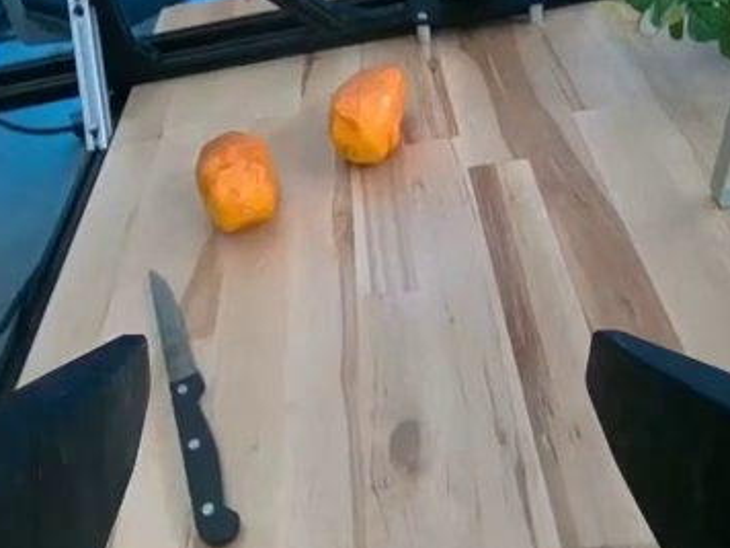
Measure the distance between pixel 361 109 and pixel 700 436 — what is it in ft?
1.436

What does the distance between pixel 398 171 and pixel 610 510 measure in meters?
0.284

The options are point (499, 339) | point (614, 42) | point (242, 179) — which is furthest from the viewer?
point (614, 42)

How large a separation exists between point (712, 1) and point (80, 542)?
525 millimetres

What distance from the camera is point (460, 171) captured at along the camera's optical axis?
500 millimetres

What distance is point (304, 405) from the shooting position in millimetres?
381

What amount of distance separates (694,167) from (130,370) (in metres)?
0.459

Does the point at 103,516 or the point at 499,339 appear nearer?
the point at 103,516

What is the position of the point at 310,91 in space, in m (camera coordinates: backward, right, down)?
(-0.614, -0.052, -0.172)

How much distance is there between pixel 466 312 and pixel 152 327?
0.680 ft

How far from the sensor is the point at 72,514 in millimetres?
79

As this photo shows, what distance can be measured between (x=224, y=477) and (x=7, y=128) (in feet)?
1.732

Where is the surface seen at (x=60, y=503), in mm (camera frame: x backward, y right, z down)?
(-76, -36, 27)

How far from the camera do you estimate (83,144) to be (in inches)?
24.65

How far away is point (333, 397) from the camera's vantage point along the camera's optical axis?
382 millimetres

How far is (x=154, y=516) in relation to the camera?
34.8 centimetres

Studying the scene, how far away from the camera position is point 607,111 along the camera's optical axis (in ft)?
1.713

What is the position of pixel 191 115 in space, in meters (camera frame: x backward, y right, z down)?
(-0.622, -0.168, -0.152)

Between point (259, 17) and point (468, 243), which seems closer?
point (468, 243)

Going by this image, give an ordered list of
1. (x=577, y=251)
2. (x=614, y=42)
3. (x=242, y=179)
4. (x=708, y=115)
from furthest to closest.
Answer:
(x=614, y=42) > (x=708, y=115) > (x=242, y=179) > (x=577, y=251)

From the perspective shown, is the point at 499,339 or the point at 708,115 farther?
the point at 708,115

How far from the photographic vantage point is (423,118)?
0.555 m

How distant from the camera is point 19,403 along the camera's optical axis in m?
0.076
